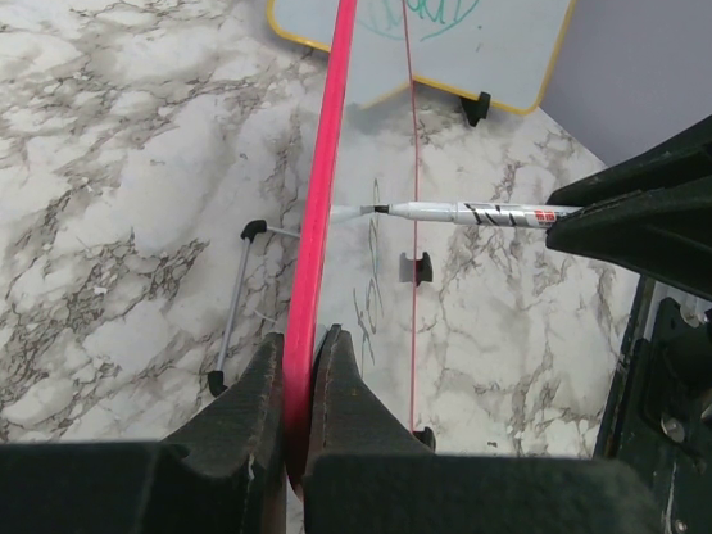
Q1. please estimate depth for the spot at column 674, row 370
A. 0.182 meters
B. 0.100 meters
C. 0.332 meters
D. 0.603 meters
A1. D.

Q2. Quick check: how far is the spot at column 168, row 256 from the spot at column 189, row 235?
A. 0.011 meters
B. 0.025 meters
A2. B.

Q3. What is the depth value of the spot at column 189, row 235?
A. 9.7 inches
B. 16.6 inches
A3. B.

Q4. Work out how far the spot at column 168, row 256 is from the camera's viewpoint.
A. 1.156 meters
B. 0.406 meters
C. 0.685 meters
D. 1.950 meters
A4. B.

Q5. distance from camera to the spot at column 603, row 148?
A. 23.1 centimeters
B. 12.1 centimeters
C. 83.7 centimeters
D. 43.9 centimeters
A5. C.

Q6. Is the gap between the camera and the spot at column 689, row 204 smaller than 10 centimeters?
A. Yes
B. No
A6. B.

